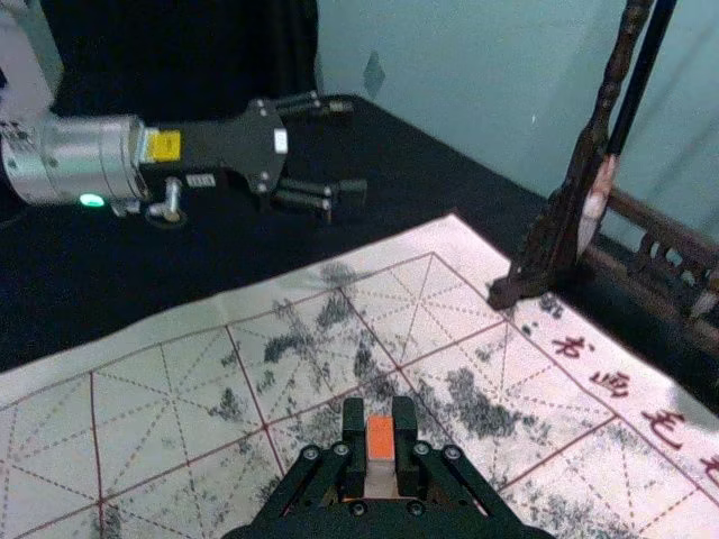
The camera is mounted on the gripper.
closest to lens, the block at pixel (381, 441) or pixel (449, 338): The block at pixel (381, 441).
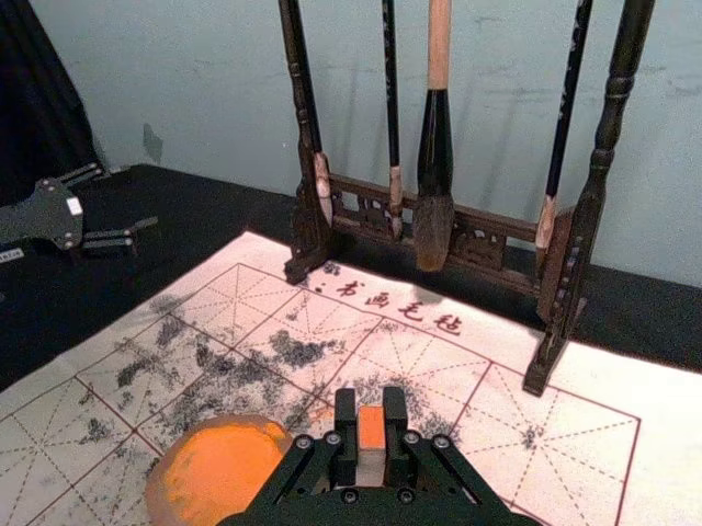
closest to lens, pixel (342, 442) or pixel (68, 233): Pixel (342, 442).
